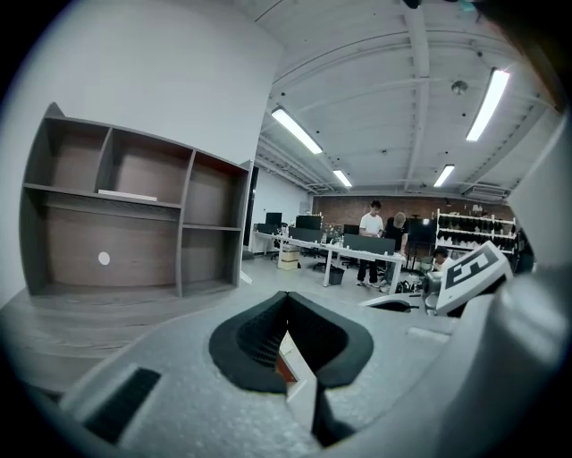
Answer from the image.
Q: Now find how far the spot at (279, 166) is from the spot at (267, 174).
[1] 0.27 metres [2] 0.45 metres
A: 2
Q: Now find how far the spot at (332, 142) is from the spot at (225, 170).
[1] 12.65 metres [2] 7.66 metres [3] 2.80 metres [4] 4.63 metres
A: 3
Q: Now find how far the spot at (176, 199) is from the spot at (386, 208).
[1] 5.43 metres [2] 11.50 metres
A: 1
